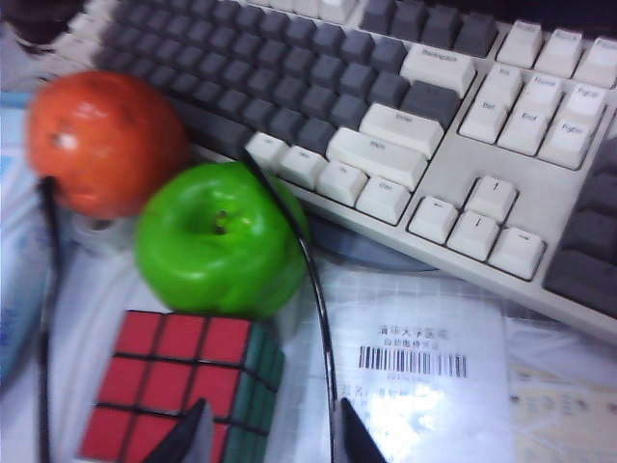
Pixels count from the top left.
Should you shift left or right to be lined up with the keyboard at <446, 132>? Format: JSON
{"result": "right"}

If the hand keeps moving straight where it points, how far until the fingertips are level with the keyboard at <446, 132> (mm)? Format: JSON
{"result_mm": 157}

